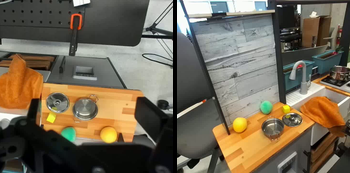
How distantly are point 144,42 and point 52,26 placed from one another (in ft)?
2.345

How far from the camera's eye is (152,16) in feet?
3.798

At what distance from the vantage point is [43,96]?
715 millimetres

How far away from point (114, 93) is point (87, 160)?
25.80 inches

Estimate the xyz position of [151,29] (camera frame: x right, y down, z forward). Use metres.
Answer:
(0.378, -0.334, 1.110)

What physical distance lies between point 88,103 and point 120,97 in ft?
0.413

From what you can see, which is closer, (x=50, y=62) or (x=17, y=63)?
(x=17, y=63)

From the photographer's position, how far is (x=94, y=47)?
1.215m

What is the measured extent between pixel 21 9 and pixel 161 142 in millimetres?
743

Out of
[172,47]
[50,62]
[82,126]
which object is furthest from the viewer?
[172,47]

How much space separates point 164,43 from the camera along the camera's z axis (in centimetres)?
121.3

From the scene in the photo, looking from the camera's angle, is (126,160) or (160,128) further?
(160,128)

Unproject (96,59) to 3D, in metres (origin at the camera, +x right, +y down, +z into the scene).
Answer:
(0.064, -0.178, 1.186)

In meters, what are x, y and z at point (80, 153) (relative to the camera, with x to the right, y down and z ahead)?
(-0.003, 0.029, 0.077)

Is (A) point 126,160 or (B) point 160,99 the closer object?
(A) point 126,160

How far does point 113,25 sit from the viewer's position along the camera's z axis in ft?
2.314

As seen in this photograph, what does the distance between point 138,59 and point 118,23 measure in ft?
1.957

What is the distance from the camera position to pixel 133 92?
0.717 m

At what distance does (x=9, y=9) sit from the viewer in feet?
2.244

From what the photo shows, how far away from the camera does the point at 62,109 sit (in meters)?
0.734

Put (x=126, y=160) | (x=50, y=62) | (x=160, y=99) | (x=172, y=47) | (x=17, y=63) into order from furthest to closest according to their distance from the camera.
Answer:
(x=160, y=99) → (x=172, y=47) → (x=50, y=62) → (x=17, y=63) → (x=126, y=160)

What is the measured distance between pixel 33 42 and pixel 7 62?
0.937 ft

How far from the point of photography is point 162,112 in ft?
0.455
